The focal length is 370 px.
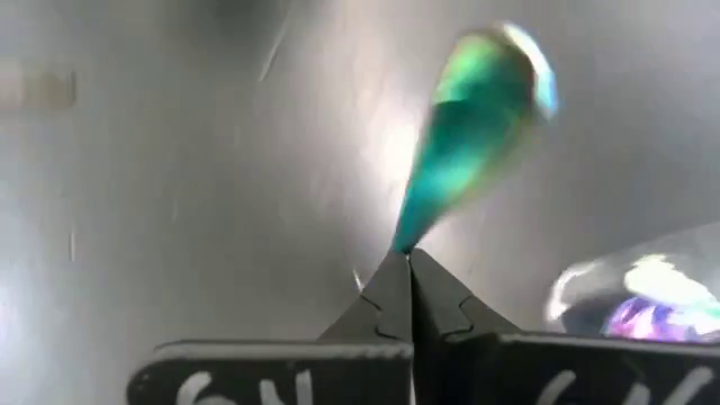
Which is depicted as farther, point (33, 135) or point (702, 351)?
point (33, 135)

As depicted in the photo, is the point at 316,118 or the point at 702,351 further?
the point at 316,118

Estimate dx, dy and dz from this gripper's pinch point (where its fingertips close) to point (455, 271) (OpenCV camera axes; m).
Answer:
(0.042, 0.022, 0.104)

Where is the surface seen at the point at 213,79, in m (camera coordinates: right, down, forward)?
(-0.094, -0.076, 0.224)

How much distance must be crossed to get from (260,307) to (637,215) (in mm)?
232

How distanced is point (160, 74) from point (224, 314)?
0.494 ft

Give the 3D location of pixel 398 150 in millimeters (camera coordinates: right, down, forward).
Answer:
(20, -32, 222)

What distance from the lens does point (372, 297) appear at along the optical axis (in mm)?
74

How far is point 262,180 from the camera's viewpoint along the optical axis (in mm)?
217

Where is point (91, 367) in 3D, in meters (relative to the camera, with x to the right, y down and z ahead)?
(-0.152, 0.091, 0.200)

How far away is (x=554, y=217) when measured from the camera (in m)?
0.22

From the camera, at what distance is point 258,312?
0.21 meters

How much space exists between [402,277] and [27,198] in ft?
0.80

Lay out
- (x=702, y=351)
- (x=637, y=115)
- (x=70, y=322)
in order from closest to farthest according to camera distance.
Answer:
(x=702, y=351) < (x=70, y=322) < (x=637, y=115)

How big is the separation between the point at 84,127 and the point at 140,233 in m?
0.07

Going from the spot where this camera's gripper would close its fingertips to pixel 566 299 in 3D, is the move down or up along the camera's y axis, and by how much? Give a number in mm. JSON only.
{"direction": "down", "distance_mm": 38}

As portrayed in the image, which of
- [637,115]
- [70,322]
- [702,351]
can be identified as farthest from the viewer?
[637,115]

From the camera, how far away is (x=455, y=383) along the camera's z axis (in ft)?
0.20

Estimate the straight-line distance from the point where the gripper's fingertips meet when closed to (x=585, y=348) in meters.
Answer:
0.07

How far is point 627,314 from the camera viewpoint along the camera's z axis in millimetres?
213

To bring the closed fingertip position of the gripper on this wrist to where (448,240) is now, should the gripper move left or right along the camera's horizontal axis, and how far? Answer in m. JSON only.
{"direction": "right", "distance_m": 0.038}

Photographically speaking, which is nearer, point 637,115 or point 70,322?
point 70,322

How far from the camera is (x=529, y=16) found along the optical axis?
0.24 m

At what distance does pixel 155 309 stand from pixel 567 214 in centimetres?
24.8

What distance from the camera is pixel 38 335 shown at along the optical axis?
7.93 inches

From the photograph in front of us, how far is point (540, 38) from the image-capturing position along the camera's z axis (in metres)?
0.23

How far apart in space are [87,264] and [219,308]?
81mm
